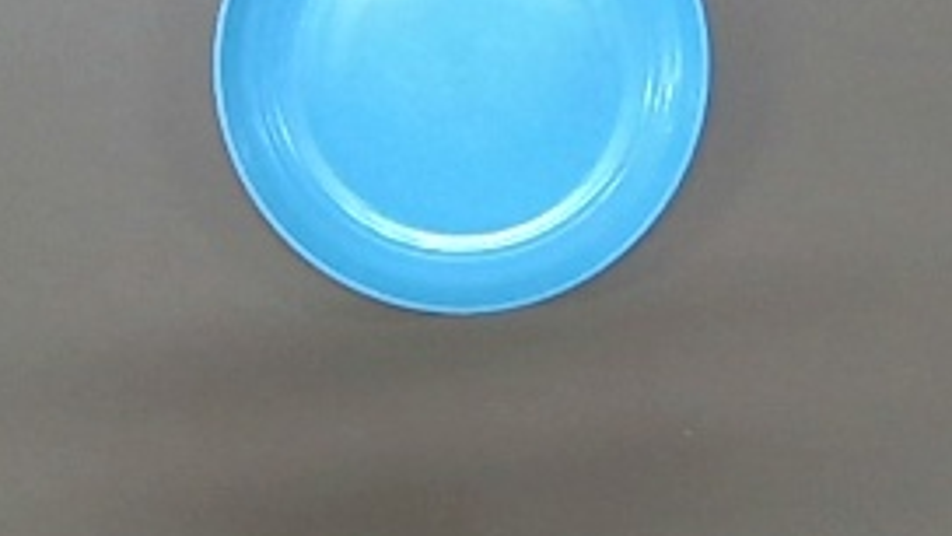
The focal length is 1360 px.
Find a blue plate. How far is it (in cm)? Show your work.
Location: (463, 68)
Edge pixels: (215, 66), (708, 66)
Span in the image = 708 − 215 = 493 px
Physical span ≈ 19.7 cm
Distance = focal length × physical span / span in the image = 1360 × 19.7 / 493 = 54.3 cm
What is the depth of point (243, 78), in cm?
54.8
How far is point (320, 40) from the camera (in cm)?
55.7
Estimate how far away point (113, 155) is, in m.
0.570
